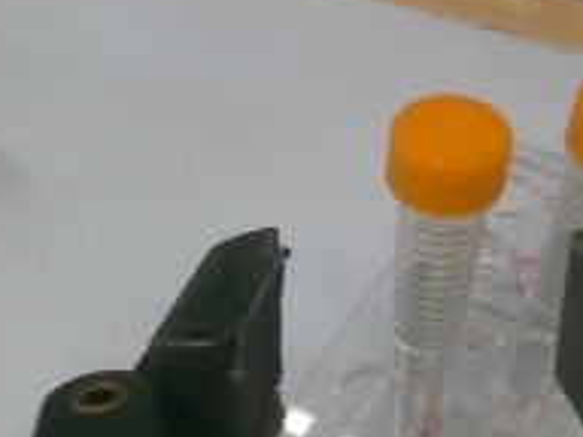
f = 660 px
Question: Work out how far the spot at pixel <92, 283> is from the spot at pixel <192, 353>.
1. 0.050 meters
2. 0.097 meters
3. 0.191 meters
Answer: 3.

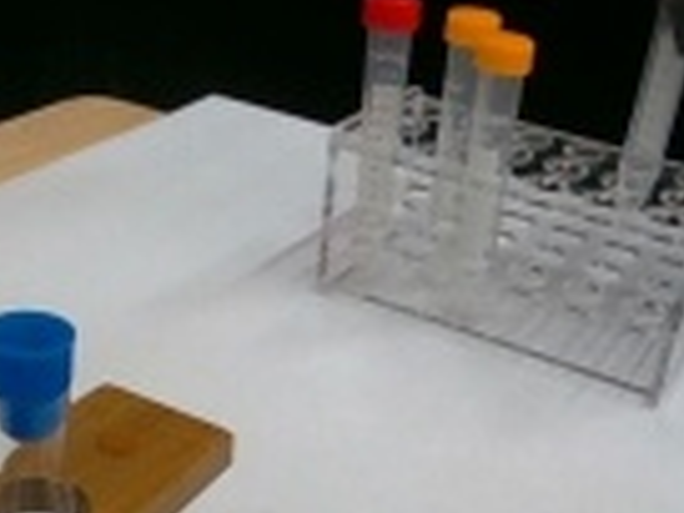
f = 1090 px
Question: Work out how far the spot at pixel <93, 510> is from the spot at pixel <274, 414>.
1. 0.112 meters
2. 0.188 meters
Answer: 2.

